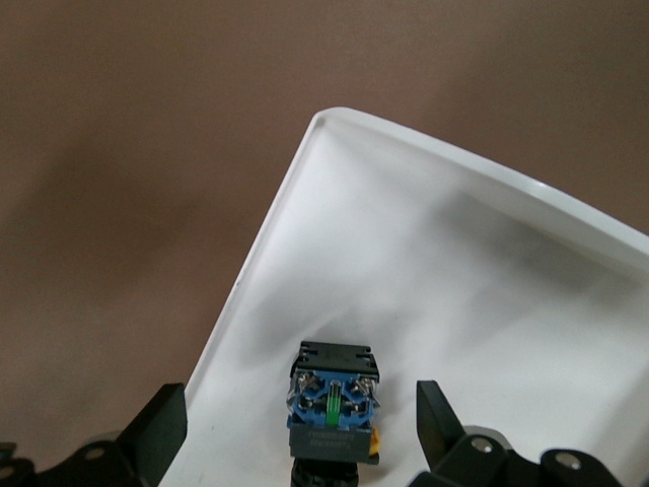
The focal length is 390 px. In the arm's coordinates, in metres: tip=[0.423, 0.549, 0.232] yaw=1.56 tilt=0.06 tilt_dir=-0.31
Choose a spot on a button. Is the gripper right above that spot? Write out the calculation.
Button: pixel (335, 412)
Going straight down, the gripper lands at: (301, 388)
Gap right in the image ≈ 0.014 m
Gap up in the image ≈ -0.006 m
Image right, in the arm's axes = (cos(yaw), sin(yaw)) = (cos(1.56), sin(1.56)) = (0.011, 1.000)
Image up, in the arm's axes = (-sin(yaw), cos(yaw)) = (-1.000, 0.011)
Move = gap right * image right + gap up * image up = 0.014 * (0.011, 1.000) + (-0.006) * (-1.000, 0.011) = (0.006, 0.014) m
Target = tip + move = (0.423, 0.549) + (0.006, 0.014) = (0.429, 0.563) m
Distance to move = sqrt(0.006^2 + 0.014^2) = 0.015 m
Lined up (within 0.02 m)? 0.015 < 0.02, so yes
